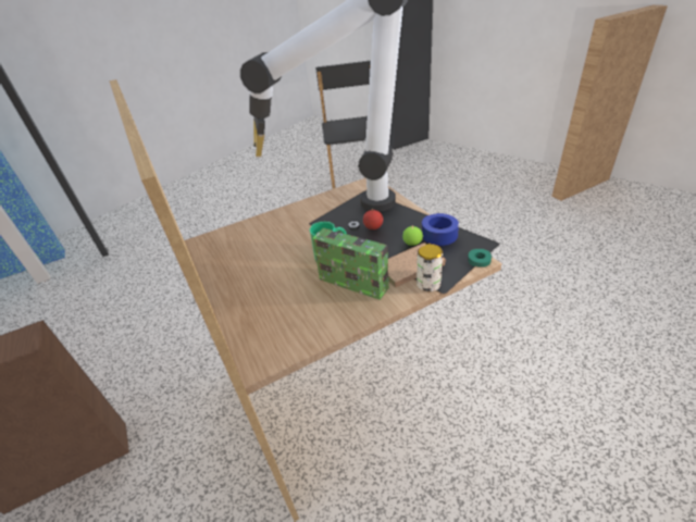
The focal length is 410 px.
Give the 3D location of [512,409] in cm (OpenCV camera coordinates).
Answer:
(66.4, 59.8, 164.4)

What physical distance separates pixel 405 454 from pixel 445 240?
2.748ft

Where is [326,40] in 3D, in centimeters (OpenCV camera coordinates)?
(-6.2, -64.6, 119.7)

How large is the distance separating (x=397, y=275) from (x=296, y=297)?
0.976 feet

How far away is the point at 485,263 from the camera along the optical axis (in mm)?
1191

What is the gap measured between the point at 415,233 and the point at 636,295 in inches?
58.88

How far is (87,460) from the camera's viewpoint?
1560 mm

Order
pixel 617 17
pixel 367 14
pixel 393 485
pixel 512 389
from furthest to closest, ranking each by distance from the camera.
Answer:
pixel 617 17 > pixel 512 389 > pixel 393 485 > pixel 367 14

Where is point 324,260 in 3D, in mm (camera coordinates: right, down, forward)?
(-66, -2, 1158)

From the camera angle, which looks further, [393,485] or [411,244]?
[393,485]

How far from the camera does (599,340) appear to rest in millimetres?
1866

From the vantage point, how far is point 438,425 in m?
1.619

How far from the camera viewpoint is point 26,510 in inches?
59.39

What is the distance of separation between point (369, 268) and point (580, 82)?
2.121 metres

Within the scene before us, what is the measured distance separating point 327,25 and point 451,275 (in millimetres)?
801

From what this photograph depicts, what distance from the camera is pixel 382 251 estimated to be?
1.055 meters

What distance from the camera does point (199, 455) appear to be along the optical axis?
5.298ft

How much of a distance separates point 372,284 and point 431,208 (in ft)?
6.225

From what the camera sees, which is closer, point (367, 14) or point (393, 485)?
point (367, 14)

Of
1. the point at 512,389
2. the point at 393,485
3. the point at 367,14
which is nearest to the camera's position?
the point at 367,14

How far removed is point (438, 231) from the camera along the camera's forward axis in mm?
1282

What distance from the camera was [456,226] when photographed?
50.85 inches

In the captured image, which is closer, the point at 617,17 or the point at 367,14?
the point at 367,14
